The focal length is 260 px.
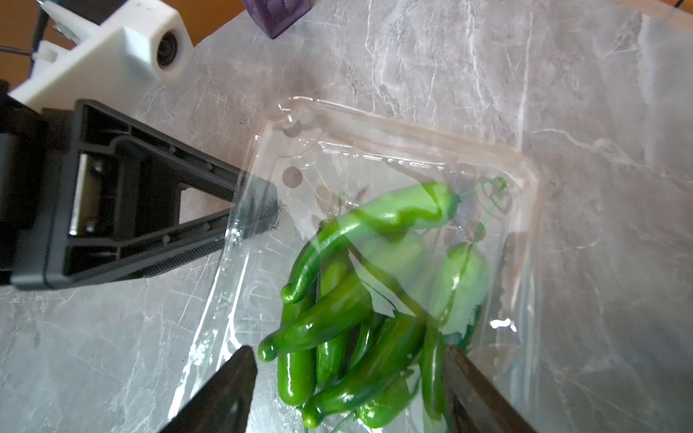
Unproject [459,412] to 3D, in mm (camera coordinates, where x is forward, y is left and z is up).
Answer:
(83, -35, -57)

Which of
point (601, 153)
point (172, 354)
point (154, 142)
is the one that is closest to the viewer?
point (154, 142)

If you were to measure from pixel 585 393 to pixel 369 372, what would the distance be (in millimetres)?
112

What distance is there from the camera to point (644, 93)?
0.174m

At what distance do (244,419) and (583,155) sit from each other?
0.228 m

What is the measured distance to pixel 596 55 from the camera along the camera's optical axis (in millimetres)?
190

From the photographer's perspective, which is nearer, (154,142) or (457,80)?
(154,142)

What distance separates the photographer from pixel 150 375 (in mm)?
187

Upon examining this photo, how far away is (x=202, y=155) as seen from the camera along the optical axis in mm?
126

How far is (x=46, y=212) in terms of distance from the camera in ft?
0.313

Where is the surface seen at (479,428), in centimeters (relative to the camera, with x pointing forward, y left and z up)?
(7.0, -3.5, -5.2)

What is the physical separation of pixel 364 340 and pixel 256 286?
98 millimetres

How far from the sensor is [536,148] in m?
0.178

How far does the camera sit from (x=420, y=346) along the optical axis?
0.121 meters

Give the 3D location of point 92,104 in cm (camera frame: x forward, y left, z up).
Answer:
(10.6, 10.4, 4.3)

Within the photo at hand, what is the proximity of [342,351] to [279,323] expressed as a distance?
6.6 cm

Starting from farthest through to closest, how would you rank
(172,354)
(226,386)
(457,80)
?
1. (457,80)
2. (172,354)
3. (226,386)

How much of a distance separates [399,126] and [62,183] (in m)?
0.193

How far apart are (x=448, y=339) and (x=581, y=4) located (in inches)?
10.62

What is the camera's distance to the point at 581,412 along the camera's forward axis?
13.1 cm

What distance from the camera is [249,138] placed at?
0.241 meters

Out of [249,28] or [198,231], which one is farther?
[249,28]

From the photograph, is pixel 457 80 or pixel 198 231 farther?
pixel 457 80
